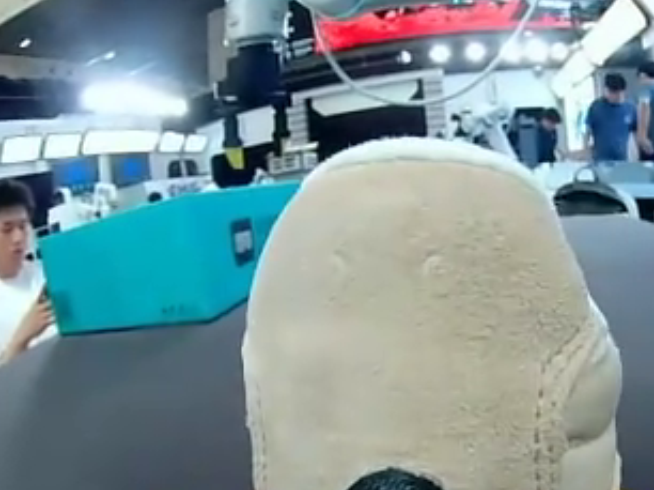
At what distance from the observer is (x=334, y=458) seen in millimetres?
65

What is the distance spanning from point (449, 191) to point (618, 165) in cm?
228.8

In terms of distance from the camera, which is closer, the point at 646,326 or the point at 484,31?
the point at 646,326

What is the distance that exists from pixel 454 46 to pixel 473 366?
6.98 metres

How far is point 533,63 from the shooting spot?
580.9 centimetres

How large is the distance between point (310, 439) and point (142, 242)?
0.48 meters

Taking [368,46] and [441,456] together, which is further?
[368,46]

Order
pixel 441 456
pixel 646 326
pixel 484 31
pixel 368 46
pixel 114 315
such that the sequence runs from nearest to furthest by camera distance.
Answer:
1. pixel 441 456
2. pixel 646 326
3. pixel 114 315
4. pixel 484 31
5. pixel 368 46

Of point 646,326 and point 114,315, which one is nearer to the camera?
point 646,326

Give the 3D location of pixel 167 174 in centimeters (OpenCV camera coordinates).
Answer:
(-247.1, -112.4, 660.9)

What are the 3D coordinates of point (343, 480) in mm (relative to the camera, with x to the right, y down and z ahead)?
(1, 36, 64)

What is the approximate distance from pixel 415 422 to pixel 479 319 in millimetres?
18

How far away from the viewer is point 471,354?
0.06 m

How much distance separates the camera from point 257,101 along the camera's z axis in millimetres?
691

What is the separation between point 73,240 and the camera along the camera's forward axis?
1.759 ft

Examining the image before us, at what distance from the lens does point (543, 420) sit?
56 millimetres

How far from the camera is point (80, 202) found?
5757mm

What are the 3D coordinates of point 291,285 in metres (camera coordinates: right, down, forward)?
(-0.006, 0.007, 0.075)

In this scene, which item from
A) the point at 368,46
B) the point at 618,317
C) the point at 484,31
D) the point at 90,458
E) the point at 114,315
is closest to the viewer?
the point at 90,458

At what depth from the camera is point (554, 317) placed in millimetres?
60

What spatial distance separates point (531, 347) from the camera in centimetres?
5.9

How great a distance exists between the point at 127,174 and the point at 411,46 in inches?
179.49

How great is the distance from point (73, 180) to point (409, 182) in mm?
6716
